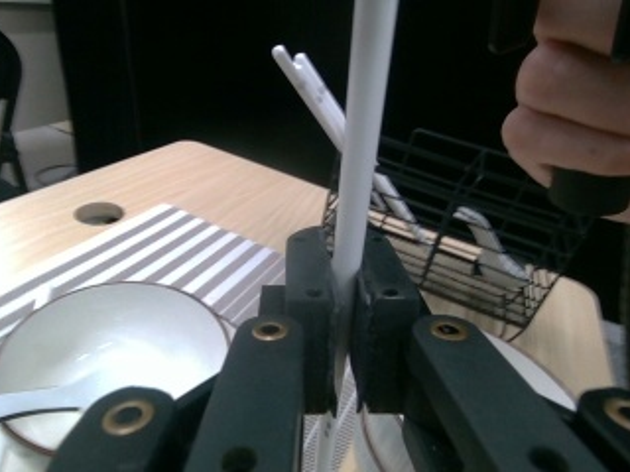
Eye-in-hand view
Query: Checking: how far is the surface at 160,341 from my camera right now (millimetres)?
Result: approx. 259 millimetres
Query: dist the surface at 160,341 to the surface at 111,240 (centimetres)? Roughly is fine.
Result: approx. 20 centimetres
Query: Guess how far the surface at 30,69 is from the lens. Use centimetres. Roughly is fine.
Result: approx. 169 centimetres
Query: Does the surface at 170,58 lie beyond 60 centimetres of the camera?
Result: yes
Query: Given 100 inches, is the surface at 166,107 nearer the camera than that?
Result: yes
